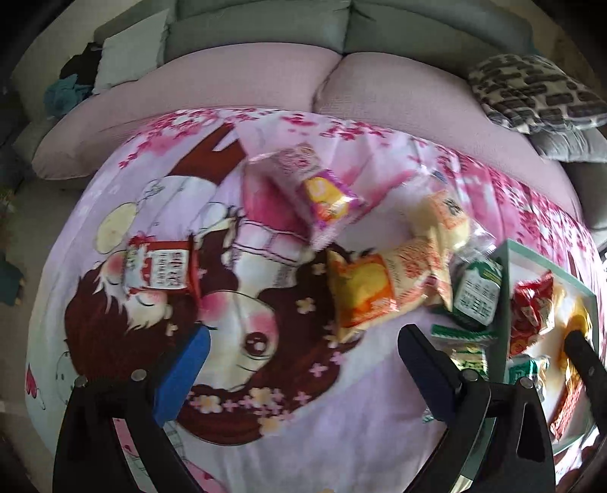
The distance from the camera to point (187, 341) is 8.6 cm.
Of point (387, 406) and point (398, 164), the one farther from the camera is point (398, 164).
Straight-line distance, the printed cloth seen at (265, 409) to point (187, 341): 8.9 cm.
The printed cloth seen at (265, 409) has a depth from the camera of 13.7 cm.
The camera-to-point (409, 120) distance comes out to 28.5 cm.
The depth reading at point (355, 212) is 18.5 cm.
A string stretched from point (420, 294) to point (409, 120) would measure 29.2 cm.
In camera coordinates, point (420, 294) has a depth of 14.4 cm.
